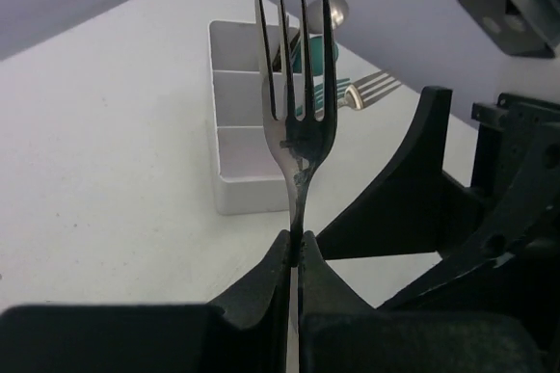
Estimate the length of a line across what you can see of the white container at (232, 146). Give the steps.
Real span ~ 19.3 cm
Edges: (230, 22), (252, 212)
Apparent span = sqrt((252 - 230)**2 + (212 - 22)**2) = 191 px
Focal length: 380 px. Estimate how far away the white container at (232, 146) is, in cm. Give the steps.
Distance from the camera = focal length * real span / apparent span = 380 * 19.3 / 191 = 38.4 cm
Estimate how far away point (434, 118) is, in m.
0.20
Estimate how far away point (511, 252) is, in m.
0.12
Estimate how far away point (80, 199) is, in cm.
37.6
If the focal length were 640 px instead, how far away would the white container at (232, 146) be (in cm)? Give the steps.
Distance from the camera = focal length * real span / apparent span = 640 * 19.3 / 191 = 64.7 cm
